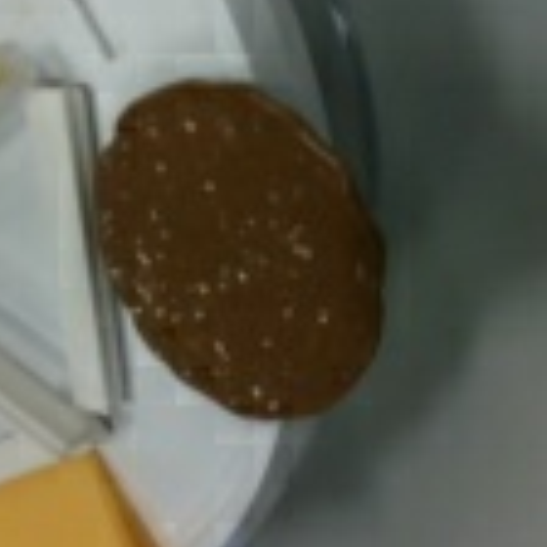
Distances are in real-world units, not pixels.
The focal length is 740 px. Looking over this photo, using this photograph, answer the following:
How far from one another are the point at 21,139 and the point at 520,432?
0.600 ft

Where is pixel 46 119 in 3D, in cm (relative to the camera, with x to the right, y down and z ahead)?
(-4.8, -3.3, 16.2)

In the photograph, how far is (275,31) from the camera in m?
0.141

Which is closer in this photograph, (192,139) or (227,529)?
(192,139)

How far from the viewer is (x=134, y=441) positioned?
0.200 m

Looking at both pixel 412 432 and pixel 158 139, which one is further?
pixel 412 432

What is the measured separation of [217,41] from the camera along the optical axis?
141 millimetres

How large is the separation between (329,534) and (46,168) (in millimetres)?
201

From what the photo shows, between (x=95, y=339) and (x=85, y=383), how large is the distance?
14mm

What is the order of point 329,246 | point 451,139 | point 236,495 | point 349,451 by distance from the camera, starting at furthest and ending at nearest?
point 349,451 → point 451,139 → point 236,495 → point 329,246

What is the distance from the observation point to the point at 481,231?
0.235 metres

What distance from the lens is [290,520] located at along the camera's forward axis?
307 mm

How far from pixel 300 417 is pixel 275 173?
0.173 ft

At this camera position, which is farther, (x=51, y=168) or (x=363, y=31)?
(x=363, y=31)

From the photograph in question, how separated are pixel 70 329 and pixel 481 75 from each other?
0.449 feet

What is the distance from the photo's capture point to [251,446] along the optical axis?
0.572 ft

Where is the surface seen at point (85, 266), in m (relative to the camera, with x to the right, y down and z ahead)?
(-0.043, -0.002, 0.173)

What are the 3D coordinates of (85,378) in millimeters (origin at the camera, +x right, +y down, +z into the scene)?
(-47, 26, 186)

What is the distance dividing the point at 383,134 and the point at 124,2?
0.107m

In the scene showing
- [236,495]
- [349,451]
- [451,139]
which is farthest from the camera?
[349,451]

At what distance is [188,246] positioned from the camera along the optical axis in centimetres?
16.0

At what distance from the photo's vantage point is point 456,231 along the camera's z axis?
0.782 feet

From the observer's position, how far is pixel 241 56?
138mm
